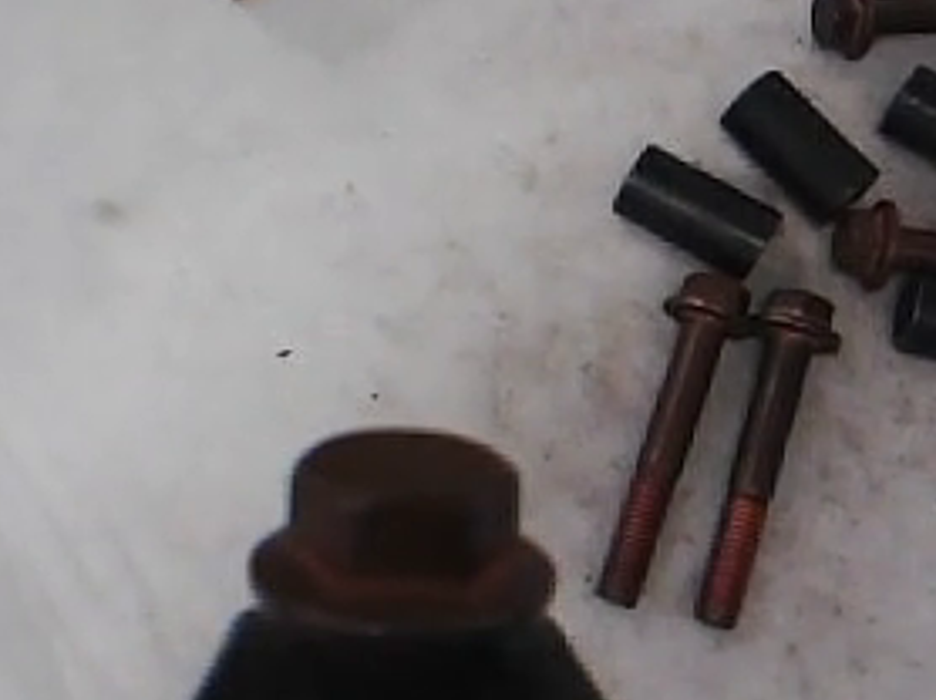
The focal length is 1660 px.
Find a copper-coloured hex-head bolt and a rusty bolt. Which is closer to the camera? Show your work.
Copper-coloured hex-head bolt: at (796, 321), depth ≈ 35.5 cm
Rusty bolt: at (405, 540), depth ≈ 10.8 cm
Compare the depths: 10.8 < 35.5
Closer to the camera: rusty bolt
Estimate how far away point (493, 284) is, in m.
0.375
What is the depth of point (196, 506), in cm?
35.8
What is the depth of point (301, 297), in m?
0.374
